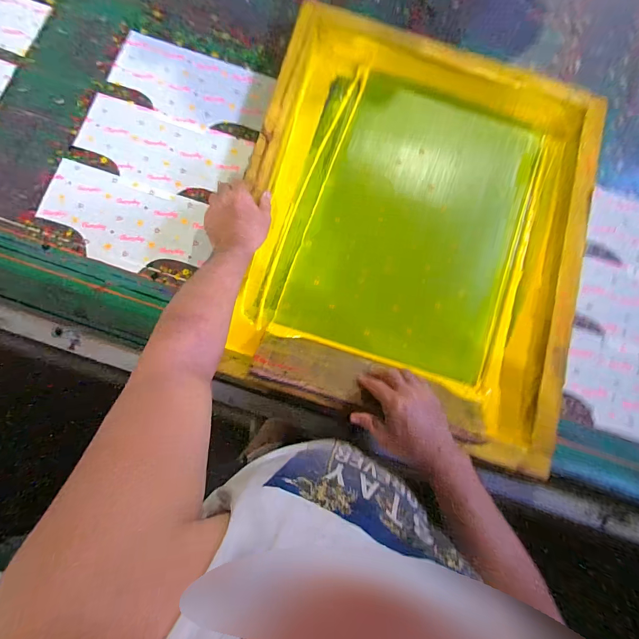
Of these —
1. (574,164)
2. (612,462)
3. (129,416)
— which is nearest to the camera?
(129,416)

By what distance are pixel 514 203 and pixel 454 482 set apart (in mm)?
544

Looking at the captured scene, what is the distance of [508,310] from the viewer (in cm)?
65.7

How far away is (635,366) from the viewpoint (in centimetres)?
65.0

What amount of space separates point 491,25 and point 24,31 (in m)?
0.958

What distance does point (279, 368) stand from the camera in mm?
555

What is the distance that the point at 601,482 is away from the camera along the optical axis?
1.979 feet

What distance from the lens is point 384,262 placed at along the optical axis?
2.156ft

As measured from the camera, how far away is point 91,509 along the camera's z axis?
0.253m

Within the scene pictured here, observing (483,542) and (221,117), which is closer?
(483,542)

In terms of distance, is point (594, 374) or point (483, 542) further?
point (594, 374)

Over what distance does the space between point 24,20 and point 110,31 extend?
169 mm

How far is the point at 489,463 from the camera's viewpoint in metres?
0.583

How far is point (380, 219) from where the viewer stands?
2.207 feet

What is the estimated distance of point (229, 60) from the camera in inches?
28.17

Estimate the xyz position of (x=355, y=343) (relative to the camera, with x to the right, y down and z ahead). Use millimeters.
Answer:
(66, 44, 628)

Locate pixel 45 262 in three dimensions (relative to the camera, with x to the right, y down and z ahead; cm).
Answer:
(-48.7, -10.1, 61.7)

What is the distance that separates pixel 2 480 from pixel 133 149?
725mm

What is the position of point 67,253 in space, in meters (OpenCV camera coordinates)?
(-0.455, -0.120, 0.627)

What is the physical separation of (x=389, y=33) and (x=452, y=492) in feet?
2.825

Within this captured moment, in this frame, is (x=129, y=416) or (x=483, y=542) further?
(x=483, y=542)

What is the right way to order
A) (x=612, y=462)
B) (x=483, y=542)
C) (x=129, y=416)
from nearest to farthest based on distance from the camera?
(x=129, y=416) → (x=483, y=542) → (x=612, y=462)

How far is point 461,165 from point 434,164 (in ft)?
0.174
